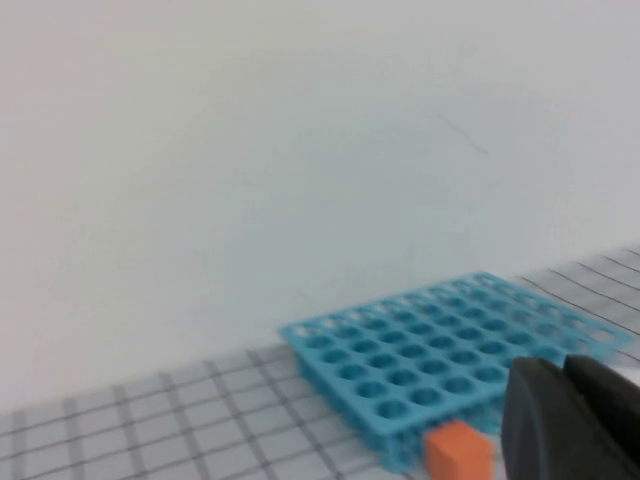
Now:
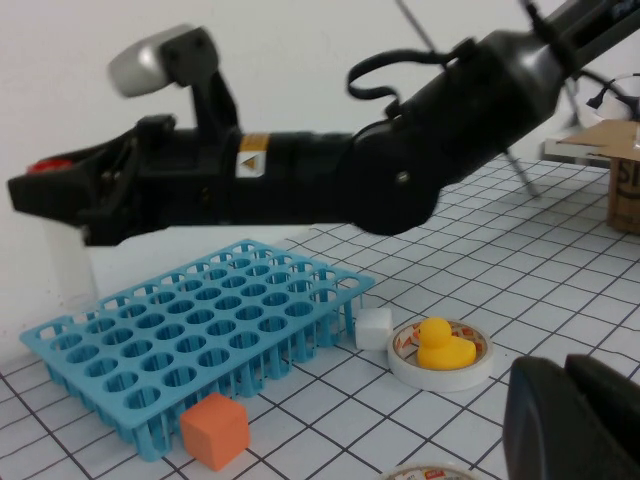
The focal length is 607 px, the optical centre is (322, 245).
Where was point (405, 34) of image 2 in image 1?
out of view
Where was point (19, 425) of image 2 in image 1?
[275, 410]
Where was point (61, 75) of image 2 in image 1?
[343, 104]
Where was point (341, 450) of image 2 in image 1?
out of view
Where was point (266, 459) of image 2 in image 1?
out of view
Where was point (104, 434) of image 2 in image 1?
[348, 436]
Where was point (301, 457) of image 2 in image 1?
out of view
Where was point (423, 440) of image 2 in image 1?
out of view
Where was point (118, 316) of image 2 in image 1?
[362, 327]
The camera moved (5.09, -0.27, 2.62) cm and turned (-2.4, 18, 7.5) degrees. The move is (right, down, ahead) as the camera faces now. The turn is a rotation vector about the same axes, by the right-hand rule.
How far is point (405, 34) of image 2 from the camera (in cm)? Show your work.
Same point in image 1: out of view, so can't triangulate
Estimated depth ≈ 91.7 cm
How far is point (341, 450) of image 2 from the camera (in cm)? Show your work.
Same point in image 1: out of view, so can't triangulate
Estimated depth ≈ 45.1 cm
